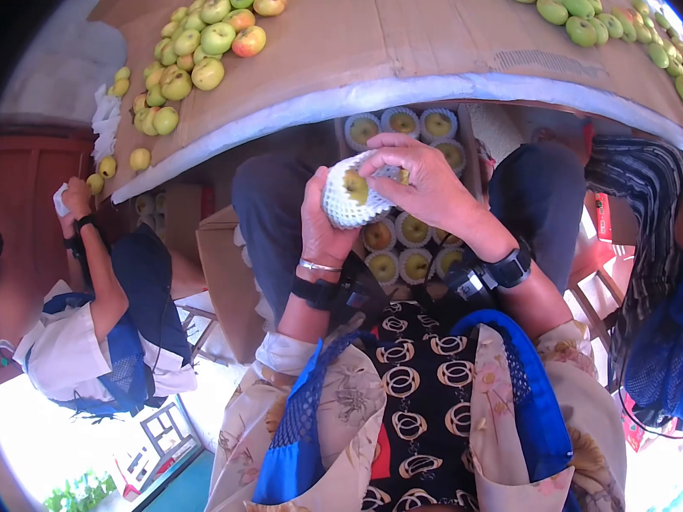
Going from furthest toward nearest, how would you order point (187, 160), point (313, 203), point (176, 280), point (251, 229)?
1. point (176, 280)
2. point (187, 160)
3. point (251, 229)
4. point (313, 203)

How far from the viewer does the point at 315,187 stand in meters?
0.281

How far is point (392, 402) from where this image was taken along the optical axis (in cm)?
21.6

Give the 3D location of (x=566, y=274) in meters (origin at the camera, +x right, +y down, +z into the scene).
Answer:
(0.281, 0.021, 0.239)

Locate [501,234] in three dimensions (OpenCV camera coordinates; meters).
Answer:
(0.152, -0.022, 0.217)

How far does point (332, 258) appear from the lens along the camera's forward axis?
30.3 centimetres

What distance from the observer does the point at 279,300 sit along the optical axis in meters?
0.354

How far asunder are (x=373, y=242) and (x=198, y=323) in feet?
2.906

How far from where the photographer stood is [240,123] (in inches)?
14.76

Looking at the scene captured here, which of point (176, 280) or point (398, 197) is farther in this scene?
point (176, 280)

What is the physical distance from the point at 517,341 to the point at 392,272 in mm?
411

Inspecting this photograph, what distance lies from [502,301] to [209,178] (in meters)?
0.866

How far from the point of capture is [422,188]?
22.4cm

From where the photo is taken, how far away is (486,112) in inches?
24.17

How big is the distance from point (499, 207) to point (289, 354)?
325 millimetres

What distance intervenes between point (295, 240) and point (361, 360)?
0.170 metres

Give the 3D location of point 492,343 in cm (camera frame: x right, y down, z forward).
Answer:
(14.6, 8.5, 21.3)

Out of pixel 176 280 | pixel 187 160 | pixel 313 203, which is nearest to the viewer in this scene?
pixel 313 203

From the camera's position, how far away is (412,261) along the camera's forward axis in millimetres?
560

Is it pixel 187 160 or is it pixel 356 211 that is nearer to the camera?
pixel 356 211

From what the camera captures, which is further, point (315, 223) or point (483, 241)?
point (315, 223)

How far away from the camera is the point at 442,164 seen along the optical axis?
22.2 centimetres

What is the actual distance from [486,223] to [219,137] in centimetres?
42.9
